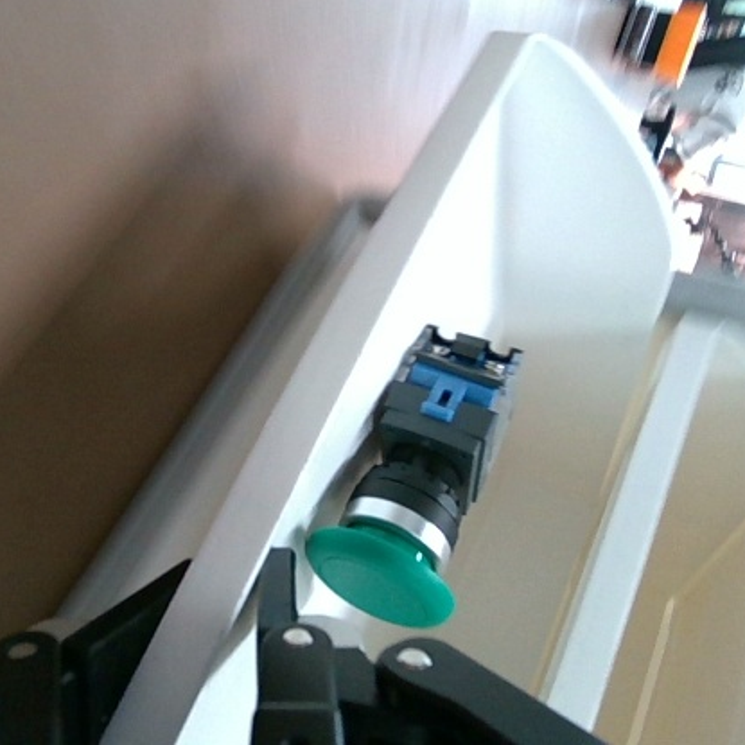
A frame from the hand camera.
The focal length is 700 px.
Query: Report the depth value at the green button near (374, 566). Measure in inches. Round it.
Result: Roughly 6 inches.
